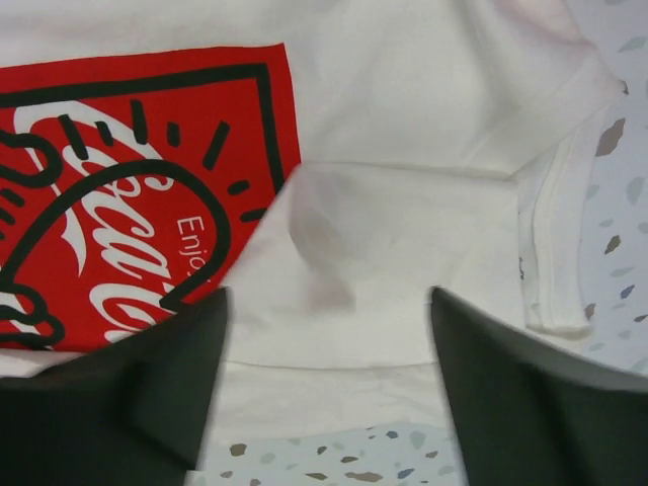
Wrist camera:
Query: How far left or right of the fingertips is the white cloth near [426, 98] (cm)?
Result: 4.9 cm to the right
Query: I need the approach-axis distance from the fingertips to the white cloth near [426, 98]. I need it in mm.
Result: 104 mm
